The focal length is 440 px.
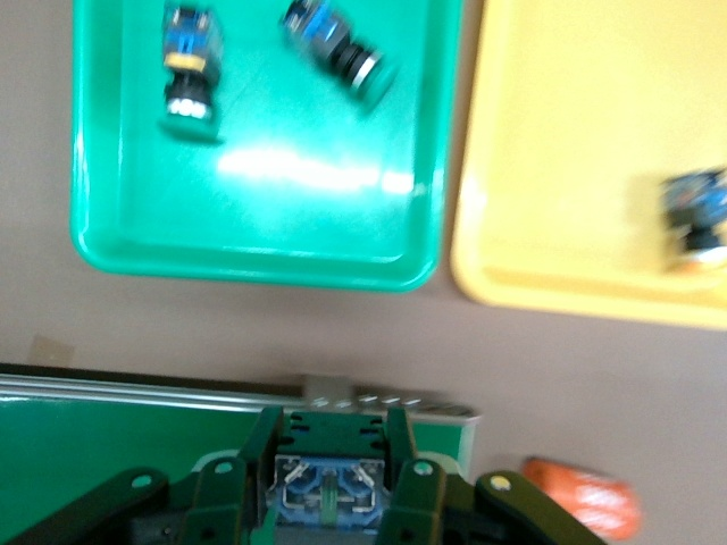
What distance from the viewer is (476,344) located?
352 millimetres

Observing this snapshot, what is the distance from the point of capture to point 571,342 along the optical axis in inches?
14.16

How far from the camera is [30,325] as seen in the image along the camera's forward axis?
0.317 m

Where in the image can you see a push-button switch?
[329,492]

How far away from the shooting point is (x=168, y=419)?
0.872ft

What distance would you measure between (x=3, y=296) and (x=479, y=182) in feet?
1.154

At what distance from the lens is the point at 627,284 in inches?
14.12

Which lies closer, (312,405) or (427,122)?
(312,405)

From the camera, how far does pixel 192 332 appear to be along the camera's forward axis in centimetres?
32.9

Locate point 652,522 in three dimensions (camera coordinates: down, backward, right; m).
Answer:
(0.221, -0.387, 0.254)

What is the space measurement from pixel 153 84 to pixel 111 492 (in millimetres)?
290

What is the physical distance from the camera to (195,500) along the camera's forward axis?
10.2 centimetres

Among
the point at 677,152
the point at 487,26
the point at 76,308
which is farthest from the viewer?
the point at 677,152

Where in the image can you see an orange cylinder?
(579, 506)

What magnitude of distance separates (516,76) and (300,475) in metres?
0.319

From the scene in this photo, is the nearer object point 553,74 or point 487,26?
point 487,26

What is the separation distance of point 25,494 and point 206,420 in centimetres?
11.4

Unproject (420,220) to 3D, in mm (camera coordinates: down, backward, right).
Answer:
(-40, -324, 40)

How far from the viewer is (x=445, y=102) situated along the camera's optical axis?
30.7 centimetres
